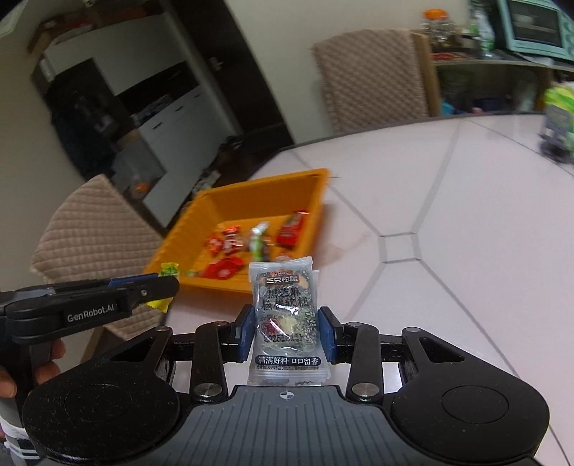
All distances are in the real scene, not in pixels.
The direct distance between the spot at 467,186 and the spot at 165,88 works out to 287.2 cm.
The direct distance between the spot at 156,260 and the spot at 342,153 works out to 42.3 cm.
The direct distance between the spot at 329,115 and the spot at 180,305 works out to 131.1 cm.
Of the pair the spot at 313,219 and the spot at 156,260, the one farther out is the spot at 156,260.
